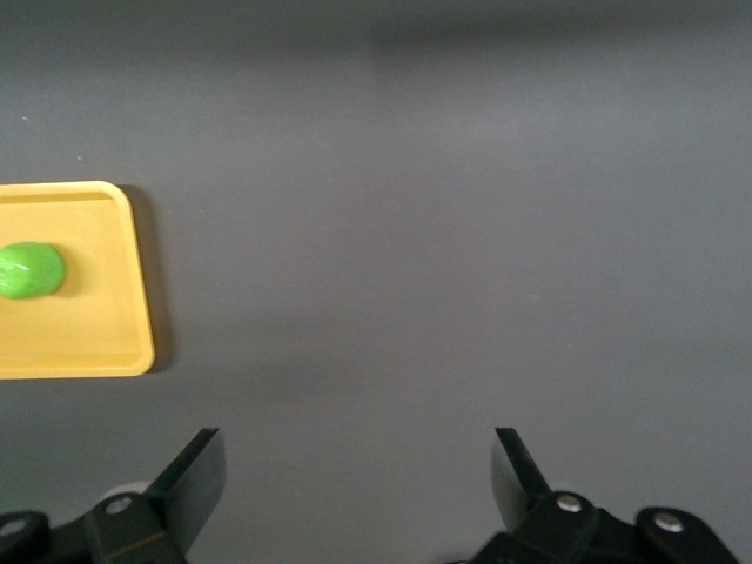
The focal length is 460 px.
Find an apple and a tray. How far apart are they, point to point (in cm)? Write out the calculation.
Apple: pixel (29, 270), depth ≈ 56.8 cm
Tray: pixel (95, 330), depth ≈ 63.8 cm
Offset across the image ≈ 9.2 cm
Depth offset = 63.8 − 56.8 = 7.0 cm
Distance = √(offset across the image² + depth offset²) = √(9.2² + 7.0²) = 11.6 cm
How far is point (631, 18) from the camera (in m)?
0.527
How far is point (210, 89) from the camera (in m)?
0.564
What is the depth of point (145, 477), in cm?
68.7
